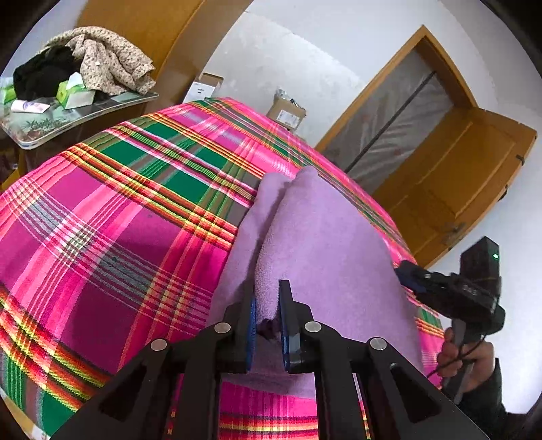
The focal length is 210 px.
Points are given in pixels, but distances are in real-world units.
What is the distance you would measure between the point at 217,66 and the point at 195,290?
1461 millimetres

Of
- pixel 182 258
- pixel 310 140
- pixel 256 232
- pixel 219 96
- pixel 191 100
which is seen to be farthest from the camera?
pixel 310 140

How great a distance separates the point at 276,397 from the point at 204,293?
0.267 feet

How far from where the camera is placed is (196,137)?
251mm

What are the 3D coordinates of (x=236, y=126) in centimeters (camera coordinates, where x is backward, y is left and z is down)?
(-37.0, 6.6, -21.0)

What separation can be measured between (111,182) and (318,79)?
1.395m

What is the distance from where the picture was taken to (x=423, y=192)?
1.247 m

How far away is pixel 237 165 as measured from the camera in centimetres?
26.3

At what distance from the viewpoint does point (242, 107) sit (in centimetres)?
51.8

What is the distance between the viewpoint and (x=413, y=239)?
117.5cm

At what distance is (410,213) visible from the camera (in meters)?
1.298

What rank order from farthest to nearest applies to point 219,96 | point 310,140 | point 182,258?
point 310,140, point 219,96, point 182,258

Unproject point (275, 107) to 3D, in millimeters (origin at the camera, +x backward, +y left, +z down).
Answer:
(-1095, -32, -756)

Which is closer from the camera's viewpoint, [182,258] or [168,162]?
[182,258]

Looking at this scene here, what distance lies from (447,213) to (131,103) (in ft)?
5.535

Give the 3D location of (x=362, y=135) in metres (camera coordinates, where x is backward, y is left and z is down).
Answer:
(-1.521, -0.788, -0.833)

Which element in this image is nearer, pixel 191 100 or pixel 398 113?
pixel 191 100

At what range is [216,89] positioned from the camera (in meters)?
1.066

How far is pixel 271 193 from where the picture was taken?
8.29 inches

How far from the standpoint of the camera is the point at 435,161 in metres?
1.229

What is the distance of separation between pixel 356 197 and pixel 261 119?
0.348 meters

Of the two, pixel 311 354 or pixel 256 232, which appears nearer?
pixel 311 354
